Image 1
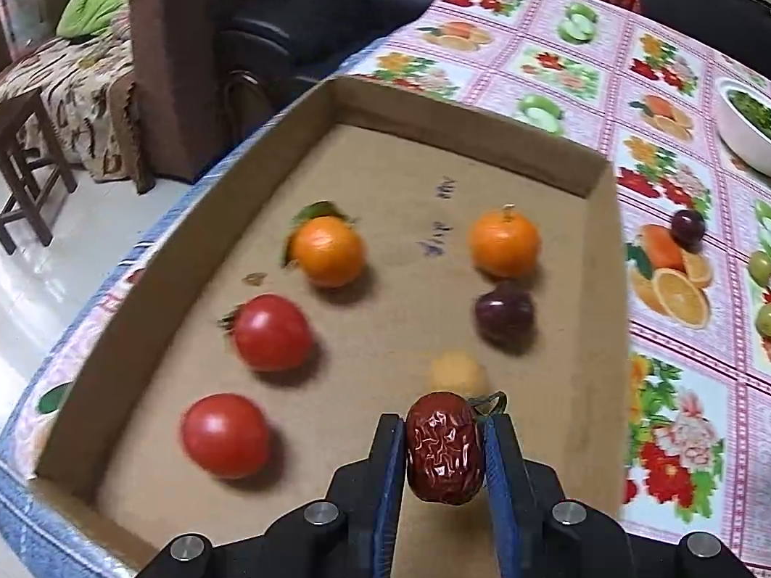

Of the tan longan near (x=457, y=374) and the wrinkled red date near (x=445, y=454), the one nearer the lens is the wrinkled red date.
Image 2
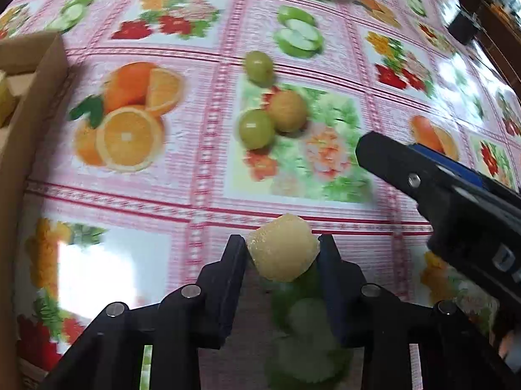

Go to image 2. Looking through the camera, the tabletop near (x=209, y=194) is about 13.6 centimeters away.
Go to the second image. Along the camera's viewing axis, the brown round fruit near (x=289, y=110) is 15.1 centimeters out.
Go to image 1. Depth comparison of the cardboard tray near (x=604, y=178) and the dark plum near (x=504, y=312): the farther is the cardboard tray.
